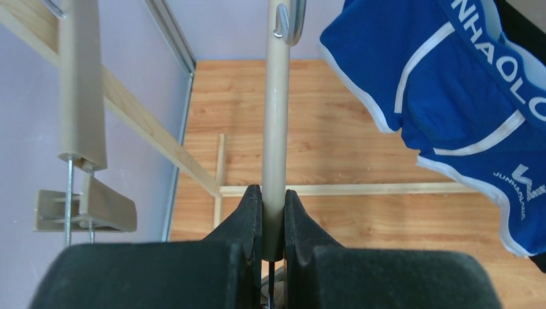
Comparing the surface at (434, 106) with the surface at (419, 209), the object at greater depth is the surface at (419, 209).
As far as I can tell, the surface at (420, 209) is 57.8 cm from the camera.
As far as I can tell, the surface at (488, 88) is 22.8 cm from the camera.
The surface at (215, 111) is at a depth of 69.5 cm.
The surface at (353, 221) appears at a camera distance of 58.0 cm.
The surface at (128, 163) is at a depth of 51.2 cm.
